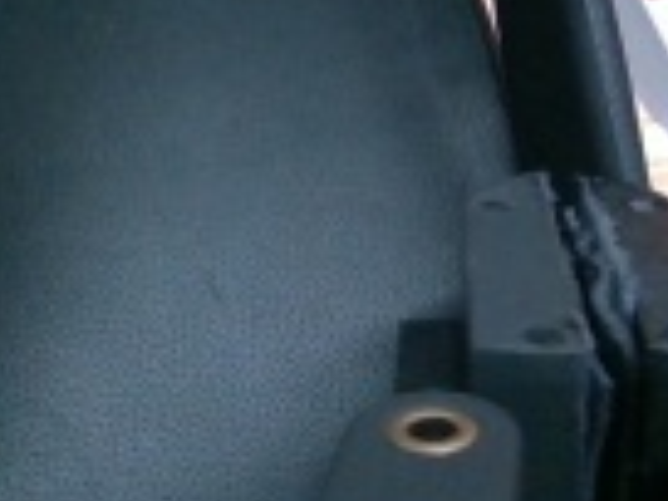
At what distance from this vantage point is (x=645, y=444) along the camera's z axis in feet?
0.263

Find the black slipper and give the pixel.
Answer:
(31, 228)

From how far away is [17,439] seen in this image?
0.361 feet

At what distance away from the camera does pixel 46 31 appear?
0.128 metres

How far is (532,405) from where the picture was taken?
7.9 centimetres
